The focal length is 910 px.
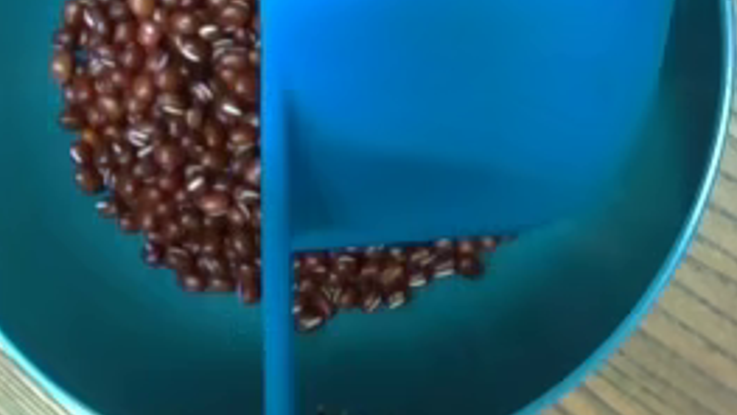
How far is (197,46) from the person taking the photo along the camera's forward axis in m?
0.222

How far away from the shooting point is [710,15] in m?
0.168

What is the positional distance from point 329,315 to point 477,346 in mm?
41

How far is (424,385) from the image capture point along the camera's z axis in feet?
0.668

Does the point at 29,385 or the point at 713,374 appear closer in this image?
the point at 713,374

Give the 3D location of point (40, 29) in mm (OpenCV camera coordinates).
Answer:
(-82, -45, 221)

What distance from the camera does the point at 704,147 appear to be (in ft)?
0.555

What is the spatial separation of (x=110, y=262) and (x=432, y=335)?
0.268ft

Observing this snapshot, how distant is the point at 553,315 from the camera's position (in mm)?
196

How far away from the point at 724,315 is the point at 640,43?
19.1 cm

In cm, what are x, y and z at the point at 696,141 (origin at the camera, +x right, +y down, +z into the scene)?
(6.0, -1.2, 17.2)

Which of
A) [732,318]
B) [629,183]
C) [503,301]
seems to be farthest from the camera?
[732,318]

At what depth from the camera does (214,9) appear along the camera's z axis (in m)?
0.222

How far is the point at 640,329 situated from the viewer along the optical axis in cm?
27.3

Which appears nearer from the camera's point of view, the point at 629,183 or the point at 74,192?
the point at 629,183

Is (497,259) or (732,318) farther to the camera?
(732,318)

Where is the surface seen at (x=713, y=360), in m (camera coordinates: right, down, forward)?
(0.099, 0.043, 0.271)

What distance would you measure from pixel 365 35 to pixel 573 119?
0.087 ft

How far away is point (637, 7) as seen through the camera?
98 millimetres

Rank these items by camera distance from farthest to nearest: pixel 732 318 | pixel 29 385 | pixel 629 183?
pixel 29 385 → pixel 732 318 → pixel 629 183

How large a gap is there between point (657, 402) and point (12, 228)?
0.186 meters

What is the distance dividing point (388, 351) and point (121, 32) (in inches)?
4.05

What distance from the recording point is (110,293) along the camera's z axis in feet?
0.723
